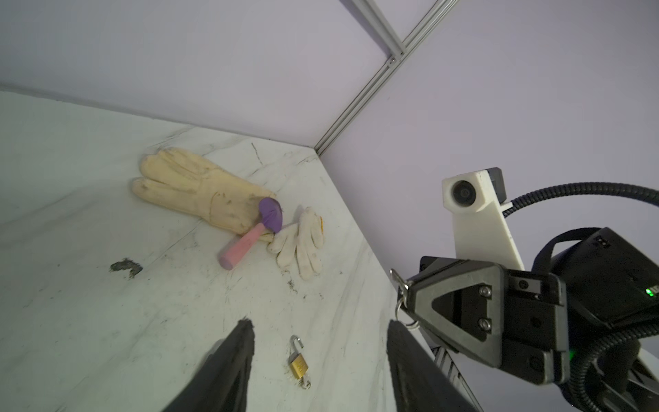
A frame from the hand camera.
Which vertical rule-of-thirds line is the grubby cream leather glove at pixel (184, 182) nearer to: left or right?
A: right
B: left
B: left
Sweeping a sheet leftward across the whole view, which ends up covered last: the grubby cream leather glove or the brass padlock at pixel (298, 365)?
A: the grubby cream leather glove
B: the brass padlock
A: the grubby cream leather glove
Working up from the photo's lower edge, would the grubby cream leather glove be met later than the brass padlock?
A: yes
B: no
A: yes
